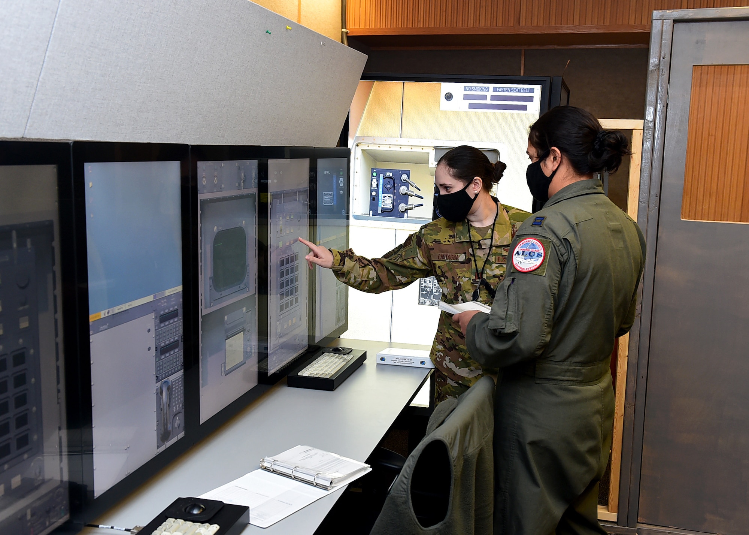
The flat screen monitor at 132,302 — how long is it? around 0.75 m
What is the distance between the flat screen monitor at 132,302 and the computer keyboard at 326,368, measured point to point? around 1.00 m
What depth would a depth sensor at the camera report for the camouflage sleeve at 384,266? around 3.25 m
